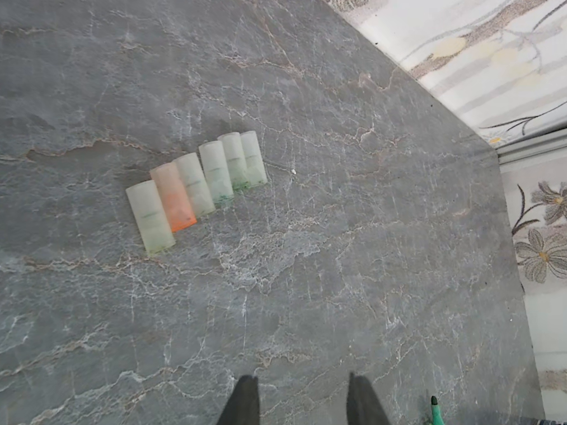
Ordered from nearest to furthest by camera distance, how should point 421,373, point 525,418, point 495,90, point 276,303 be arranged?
point 276,303, point 421,373, point 525,418, point 495,90

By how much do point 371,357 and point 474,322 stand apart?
9.63 inches

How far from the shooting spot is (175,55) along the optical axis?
24.7 cm

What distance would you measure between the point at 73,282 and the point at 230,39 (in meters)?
0.19

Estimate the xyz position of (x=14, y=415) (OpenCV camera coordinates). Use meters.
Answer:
(-0.108, 0.076, 0.167)

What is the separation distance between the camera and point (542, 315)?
0.72 meters

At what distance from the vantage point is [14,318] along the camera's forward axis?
17.1 cm

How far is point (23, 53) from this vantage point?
187 millimetres

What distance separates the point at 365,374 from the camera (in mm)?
323

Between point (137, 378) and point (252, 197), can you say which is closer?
point (137, 378)

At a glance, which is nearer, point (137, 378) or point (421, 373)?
point (137, 378)

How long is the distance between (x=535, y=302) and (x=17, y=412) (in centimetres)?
83.8

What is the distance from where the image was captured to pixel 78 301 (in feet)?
0.62

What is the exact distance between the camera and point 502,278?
610 millimetres

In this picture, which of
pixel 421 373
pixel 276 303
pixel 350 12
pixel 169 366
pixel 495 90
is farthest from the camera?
pixel 495 90

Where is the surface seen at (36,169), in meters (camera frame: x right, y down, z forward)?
(-0.116, -0.020, 0.184)

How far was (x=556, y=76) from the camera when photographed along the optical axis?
577 millimetres

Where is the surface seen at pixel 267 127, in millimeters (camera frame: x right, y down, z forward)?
(-11, -64, 294)

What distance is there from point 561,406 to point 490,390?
33.0cm

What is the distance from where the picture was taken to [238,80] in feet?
0.93

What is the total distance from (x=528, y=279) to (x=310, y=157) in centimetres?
65.8

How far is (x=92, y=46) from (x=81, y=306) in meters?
0.13

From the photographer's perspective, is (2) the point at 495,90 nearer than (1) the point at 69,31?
No
